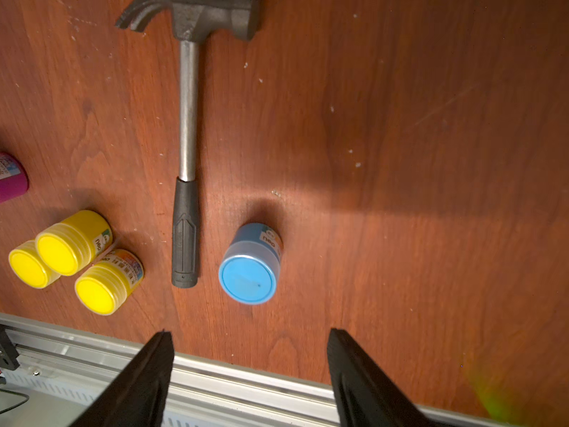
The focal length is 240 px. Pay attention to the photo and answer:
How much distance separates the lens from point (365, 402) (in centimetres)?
7.0

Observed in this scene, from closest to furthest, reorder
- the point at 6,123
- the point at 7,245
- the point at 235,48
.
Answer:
the point at 235,48 → the point at 6,123 → the point at 7,245

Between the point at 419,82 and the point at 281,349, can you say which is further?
the point at 281,349

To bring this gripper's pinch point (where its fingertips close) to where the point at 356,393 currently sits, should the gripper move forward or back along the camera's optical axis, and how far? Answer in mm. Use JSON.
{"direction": "back", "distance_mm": 18}

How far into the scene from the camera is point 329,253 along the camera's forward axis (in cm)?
15.4

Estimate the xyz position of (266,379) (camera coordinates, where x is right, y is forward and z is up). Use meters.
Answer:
(-0.018, 0.216, -0.138)

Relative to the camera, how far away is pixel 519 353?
0.171 m

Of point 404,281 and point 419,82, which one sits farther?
point 404,281

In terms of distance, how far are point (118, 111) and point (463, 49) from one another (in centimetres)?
17.0

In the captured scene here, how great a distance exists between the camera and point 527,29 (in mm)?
103

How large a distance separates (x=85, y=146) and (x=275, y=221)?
0.431ft

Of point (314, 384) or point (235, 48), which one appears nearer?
point (235, 48)

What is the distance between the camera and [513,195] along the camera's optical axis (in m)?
0.130

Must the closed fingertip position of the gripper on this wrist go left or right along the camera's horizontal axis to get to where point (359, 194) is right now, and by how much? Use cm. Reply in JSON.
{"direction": "right", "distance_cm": 5.2}

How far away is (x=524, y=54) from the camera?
10.7 centimetres

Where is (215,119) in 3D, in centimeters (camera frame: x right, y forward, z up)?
(-3.8, 12.5, 4.8)

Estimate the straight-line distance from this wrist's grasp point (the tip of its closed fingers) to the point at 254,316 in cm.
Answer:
9.3

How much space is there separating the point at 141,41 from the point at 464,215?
185mm

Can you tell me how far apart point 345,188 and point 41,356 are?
15.46 inches

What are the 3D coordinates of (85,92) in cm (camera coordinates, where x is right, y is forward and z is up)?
(-11.7, 12.5, 6.6)

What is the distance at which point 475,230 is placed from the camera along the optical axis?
0.139 meters

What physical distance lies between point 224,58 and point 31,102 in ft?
0.430

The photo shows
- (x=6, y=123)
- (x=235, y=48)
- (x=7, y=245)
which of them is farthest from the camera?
(x=7, y=245)

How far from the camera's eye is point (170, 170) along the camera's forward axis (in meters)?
0.140

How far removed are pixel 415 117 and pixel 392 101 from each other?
0.013m

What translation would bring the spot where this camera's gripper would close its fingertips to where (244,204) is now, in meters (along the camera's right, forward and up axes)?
(-0.012, 0.050, 0.054)

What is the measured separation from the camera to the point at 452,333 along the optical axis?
170 millimetres
